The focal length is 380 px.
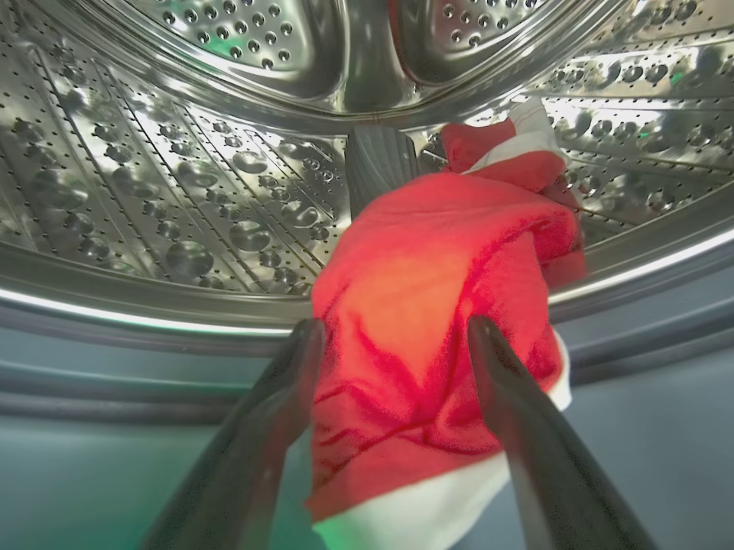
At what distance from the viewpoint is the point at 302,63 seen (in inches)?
11.82

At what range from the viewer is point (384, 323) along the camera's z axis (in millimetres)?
97

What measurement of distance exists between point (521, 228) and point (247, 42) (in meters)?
0.28

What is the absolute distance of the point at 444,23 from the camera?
11.46 inches

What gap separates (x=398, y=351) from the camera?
0.315 feet

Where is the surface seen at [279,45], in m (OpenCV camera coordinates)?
(-0.069, -0.181, 0.290)

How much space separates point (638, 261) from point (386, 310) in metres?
0.09

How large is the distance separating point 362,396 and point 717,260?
0.372 feet

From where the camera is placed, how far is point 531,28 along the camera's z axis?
0.29m

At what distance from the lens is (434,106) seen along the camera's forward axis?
0.33m

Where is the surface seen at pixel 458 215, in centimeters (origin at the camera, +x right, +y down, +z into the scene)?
(2.9, -1.9, 11.5)

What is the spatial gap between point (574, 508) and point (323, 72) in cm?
33.4

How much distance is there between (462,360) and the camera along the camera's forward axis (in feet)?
0.32

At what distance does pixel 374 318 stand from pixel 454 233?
33mm

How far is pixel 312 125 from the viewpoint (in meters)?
0.32

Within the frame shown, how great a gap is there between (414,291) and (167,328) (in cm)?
8.1

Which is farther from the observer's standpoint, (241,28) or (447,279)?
(241,28)

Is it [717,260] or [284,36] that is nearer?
[717,260]

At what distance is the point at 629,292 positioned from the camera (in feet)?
0.39

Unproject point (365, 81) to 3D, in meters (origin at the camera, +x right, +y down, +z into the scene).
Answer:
(-0.001, -0.168, 0.318)
